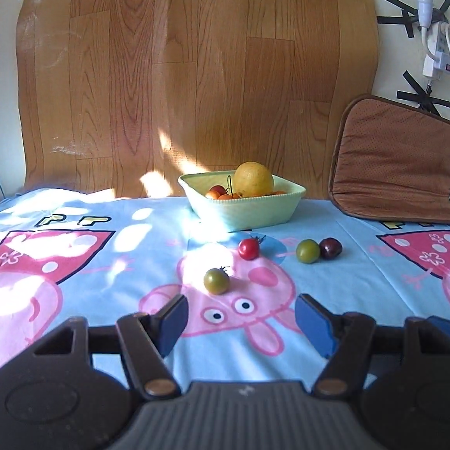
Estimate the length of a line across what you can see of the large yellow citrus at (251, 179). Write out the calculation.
Physical span: about 6.5 cm
Opposite edges: (232, 181), (272, 177)
Apparent span = sqrt((272 - 232)^2 + (181 - 177)^2) = 40 px
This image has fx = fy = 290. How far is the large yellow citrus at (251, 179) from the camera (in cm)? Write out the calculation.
Distance = focal length * physical span / apparent span = 290 * 6.5 / 40 = 47.1 cm
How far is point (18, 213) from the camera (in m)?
0.43
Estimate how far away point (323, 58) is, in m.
0.47
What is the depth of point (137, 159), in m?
0.56
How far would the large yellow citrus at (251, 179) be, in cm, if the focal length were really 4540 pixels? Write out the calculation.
Distance = focal length * physical span / apparent span = 4540 * 6.5 / 40 = 737.8 cm
